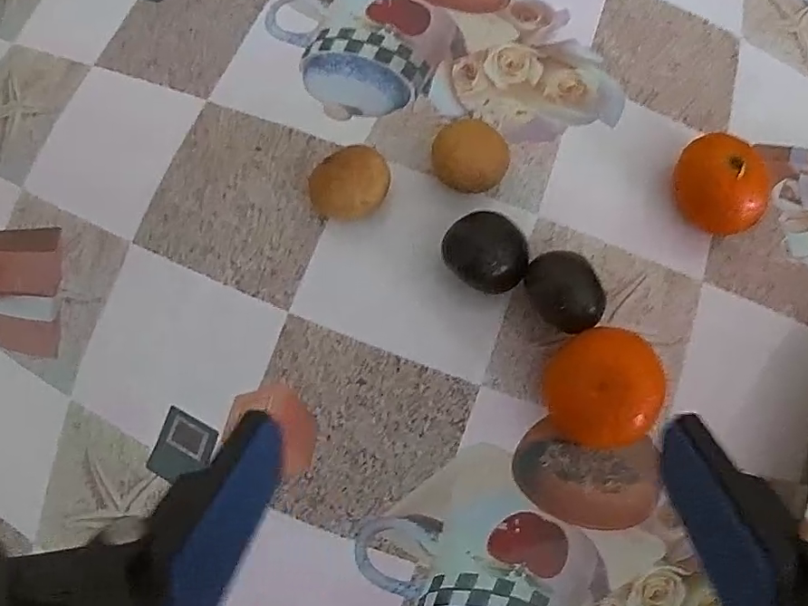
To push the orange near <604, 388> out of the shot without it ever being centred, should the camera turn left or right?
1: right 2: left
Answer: 2
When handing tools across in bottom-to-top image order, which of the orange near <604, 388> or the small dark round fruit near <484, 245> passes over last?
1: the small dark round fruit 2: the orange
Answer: 1
